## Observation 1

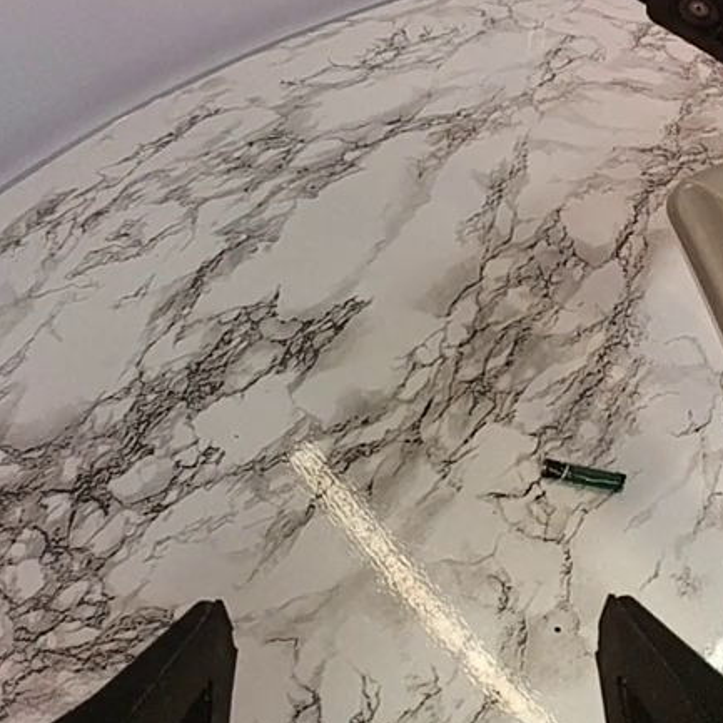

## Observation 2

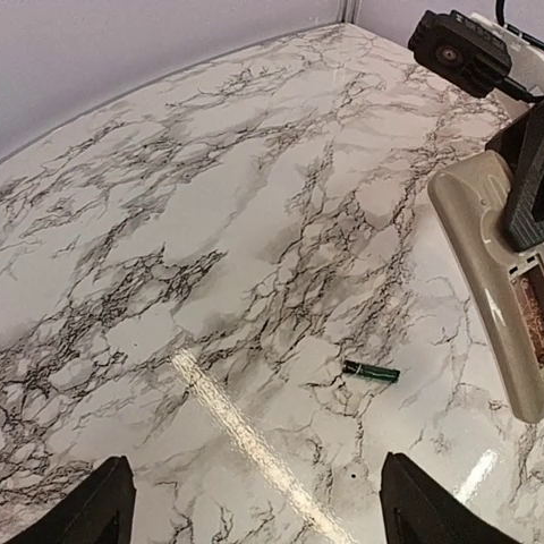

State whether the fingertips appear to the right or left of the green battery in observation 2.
Left

